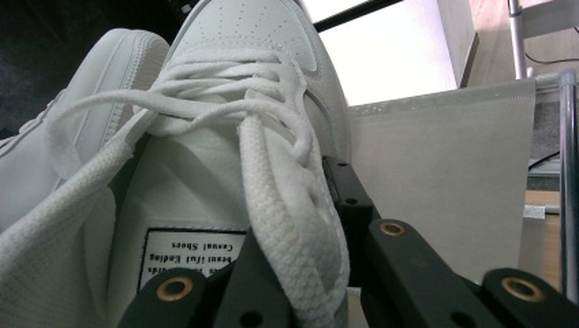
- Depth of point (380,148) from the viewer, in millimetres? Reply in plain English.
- The range from the camera to point (380,148) is 341 millimetres.
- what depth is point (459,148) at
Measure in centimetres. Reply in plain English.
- Point (459,148) has a depth from the camera of 28 centimetres.
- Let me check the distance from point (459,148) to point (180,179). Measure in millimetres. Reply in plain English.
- Between point (459,148) and point (180,179), the distance is 270 millimetres.
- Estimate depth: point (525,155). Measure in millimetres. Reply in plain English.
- The range from the camera to point (525,155) is 239 millimetres.
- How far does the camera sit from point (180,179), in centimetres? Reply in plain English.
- In camera coordinates, point (180,179) has a depth of 10 centimetres.
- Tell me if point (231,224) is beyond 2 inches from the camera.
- Yes.
